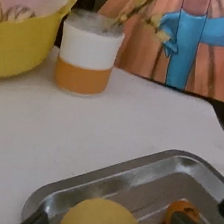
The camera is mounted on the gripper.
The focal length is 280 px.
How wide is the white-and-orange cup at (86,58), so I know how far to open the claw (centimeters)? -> 7.5
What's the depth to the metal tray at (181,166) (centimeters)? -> 28.8
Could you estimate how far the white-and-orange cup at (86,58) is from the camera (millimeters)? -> 335
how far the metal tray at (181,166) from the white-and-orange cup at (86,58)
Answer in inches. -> 6.9
